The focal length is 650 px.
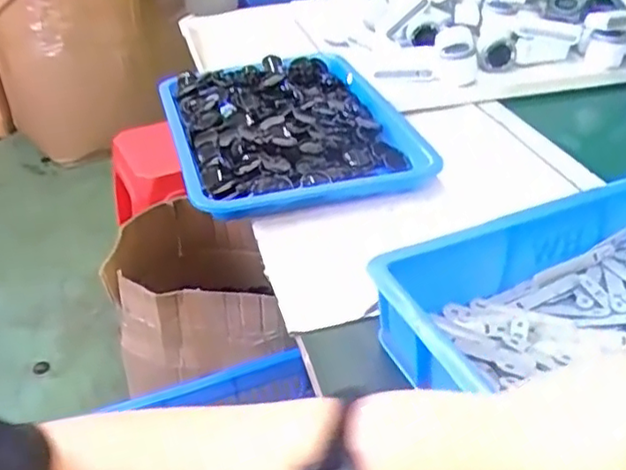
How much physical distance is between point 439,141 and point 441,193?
0.137 m

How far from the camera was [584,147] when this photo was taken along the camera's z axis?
1209 mm

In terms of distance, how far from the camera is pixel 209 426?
363mm

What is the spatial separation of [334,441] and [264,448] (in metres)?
0.043

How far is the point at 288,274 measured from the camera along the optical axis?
0.933 meters

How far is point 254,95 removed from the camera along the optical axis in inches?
39.90

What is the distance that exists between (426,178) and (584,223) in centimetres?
22.2

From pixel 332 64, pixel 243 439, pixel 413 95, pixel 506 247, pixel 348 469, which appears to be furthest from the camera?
pixel 332 64

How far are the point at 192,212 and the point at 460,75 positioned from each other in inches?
23.74

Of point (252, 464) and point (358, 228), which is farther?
point (358, 228)

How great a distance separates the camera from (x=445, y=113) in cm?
103.8

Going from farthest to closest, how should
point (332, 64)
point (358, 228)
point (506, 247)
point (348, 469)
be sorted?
point (332, 64) > point (358, 228) > point (506, 247) > point (348, 469)

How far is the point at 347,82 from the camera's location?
106.6cm

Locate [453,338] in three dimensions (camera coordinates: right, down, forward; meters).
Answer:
(0.128, 0.095, 0.592)

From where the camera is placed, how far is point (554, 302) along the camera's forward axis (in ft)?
2.016

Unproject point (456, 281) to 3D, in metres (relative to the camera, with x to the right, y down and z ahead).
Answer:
(0.134, 0.043, 0.601)

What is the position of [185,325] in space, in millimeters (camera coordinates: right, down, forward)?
(-230, 164, 1174)

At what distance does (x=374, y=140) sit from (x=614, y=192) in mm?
375

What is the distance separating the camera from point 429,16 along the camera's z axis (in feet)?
3.811

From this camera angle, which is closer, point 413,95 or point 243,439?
point 243,439

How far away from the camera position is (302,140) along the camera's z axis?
90.0cm

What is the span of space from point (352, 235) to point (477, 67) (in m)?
0.378

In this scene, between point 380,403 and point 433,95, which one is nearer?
point 380,403
